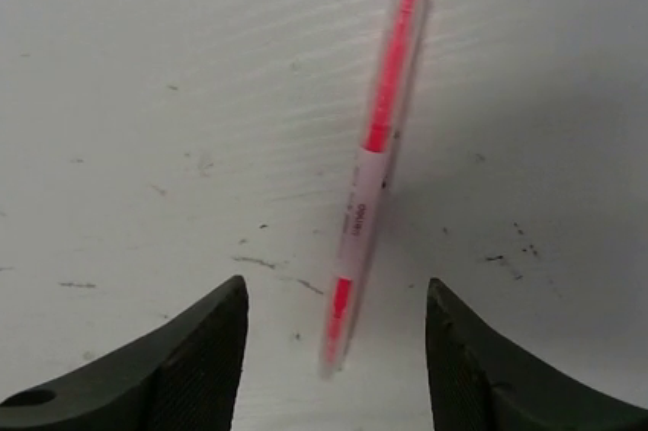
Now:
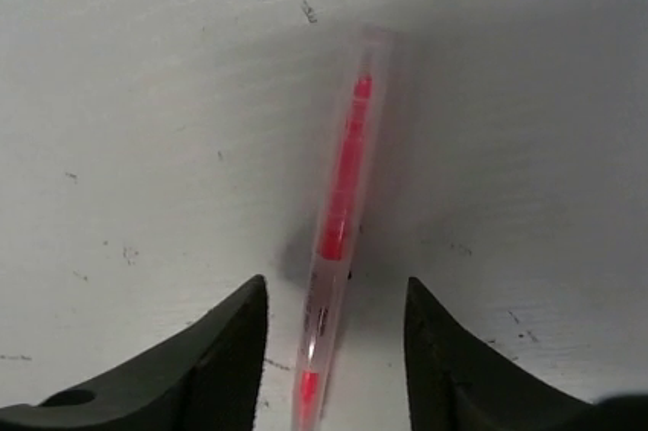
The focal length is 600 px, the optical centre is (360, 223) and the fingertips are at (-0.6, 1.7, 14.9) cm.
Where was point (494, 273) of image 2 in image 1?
[502, 182]
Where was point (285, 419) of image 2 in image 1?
[313, 354]
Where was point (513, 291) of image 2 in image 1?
[517, 201]
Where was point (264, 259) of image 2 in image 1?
[314, 169]
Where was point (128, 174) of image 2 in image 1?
[218, 86]
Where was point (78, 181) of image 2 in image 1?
[178, 94]
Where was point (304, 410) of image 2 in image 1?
[332, 342]
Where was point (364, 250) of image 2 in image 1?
[398, 157]
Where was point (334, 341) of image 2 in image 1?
[365, 258]
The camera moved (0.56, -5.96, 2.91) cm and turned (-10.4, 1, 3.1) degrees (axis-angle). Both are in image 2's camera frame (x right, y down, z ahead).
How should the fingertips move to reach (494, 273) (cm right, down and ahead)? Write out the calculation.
In image 1: (502, 182)
Lens distortion: small
With the camera's turn undone = (502, 182) rotated by (10.4, -1, -3.1) degrees = (490, 63)
Shift in y = 63 - 273 = -210 px
Pixels from centre = 63 - 223 = -160 px
Depth = (focal length * move down - pixels from centre * move ahead) / shift = (600 * (-5.96) - (-160) * 2.91) / (-210) = (-3576 - (-465.6)) / (-210) = -3110.4 / (-210) = 14.8 cm
Right of the camera = (x - centre x) * depth / focal length = (494 - 360) * 14.8 / 600 = 3.3 cm
Down from the camera = (y - centre y) * depth / focal length = (273 - 223) * 14.8 / 600 = 1.2 cm
Offset = (right, down, depth) - fingertips = (3.3, 1.2, 14.8) - (-0.6, 1.7, 14.9) = (3.9, -0.5, -0.1) cm
Between the fingers? maybe
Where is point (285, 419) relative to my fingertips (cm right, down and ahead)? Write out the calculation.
In image 1: (313, 354)
Lens distortion: small
With the camera's turn undone = (313, 354) rotated by (10.4, -1, -3.1) degrees = (308, 246)
Shift in y = 246 - 419 = -173 px
Pixels from centre = 246 - 223 = 23 px
Depth = (focal length * move down - pixels from centre * move ahead) / shift = (600 * (-5.96) - 23 * 2.91) / (-173) = (-3576 - 66.93) / (-173) = -3642.93 / (-173) = 21.1 cm
Right of the camera = (x - centre x) * depth / focal length = (285 - 360) * 21.1 / 600 = -2.6 cm
Down from the camera = (y - centre y) * depth / focal length = (419 - 223) * 21.1 / 600 = 6.9 cm
Offset = (right, down, depth) - fingertips = (-2.6, 6.9, 21.1) - (-0.6, 1.7, 14.9) = (-2.0, 5.2, 6.2) cm
Between the fingers? no
